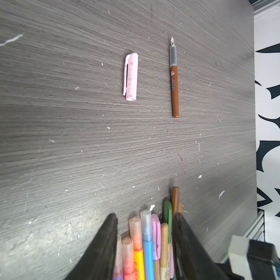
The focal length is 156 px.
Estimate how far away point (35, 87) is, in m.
0.145
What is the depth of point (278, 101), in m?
0.569
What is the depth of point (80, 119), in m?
0.170
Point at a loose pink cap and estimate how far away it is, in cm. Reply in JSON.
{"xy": [130, 76], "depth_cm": 20.1}
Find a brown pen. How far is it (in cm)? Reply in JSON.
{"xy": [174, 92], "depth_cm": 26.1}
